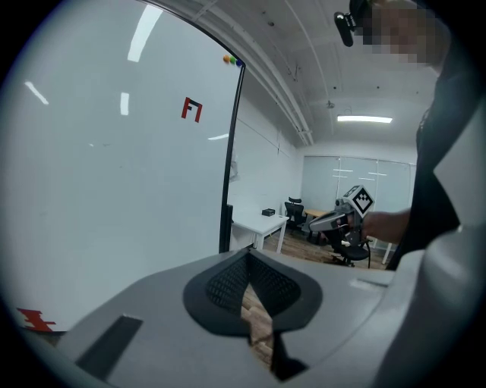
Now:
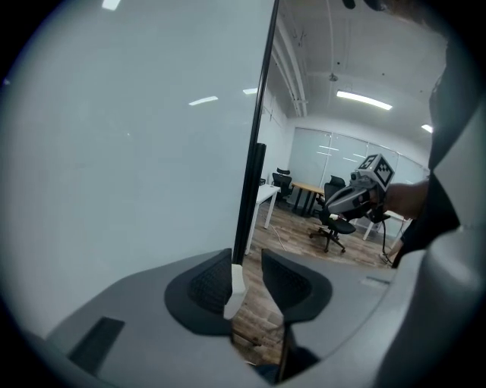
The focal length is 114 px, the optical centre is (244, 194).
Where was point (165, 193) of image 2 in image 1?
[181, 232]
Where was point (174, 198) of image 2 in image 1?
[184, 234]
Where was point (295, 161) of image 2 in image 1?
[306, 188]
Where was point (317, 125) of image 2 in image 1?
[324, 151]
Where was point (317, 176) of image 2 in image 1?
[329, 201]
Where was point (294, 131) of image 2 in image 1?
[303, 160]
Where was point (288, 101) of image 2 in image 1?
[294, 132]
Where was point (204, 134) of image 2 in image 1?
[194, 211]
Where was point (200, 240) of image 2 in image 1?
[194, 252]
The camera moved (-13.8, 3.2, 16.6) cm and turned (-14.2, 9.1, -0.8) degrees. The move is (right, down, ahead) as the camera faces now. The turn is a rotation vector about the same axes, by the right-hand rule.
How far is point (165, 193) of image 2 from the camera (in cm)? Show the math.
Same point in image 1: (181, 232)
Lens distortion: too large to triangulate
Depth ≈ 8.2 cm
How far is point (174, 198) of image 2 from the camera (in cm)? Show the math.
Same point in image 1: (184, 234)
Lens distortion: too large to triangulate
Depth ≈ 9.1 cm
